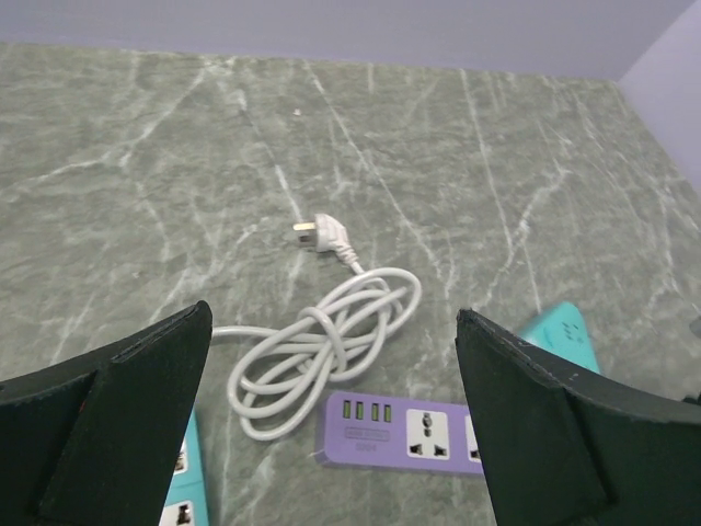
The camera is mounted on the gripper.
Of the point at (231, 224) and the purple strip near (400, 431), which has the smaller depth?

purple strip near (400, 431)

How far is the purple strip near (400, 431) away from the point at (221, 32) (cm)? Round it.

45

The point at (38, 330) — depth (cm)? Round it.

30

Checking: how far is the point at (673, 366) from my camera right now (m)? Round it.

0.46

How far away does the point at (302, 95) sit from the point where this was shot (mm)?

497

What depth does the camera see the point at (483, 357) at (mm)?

119

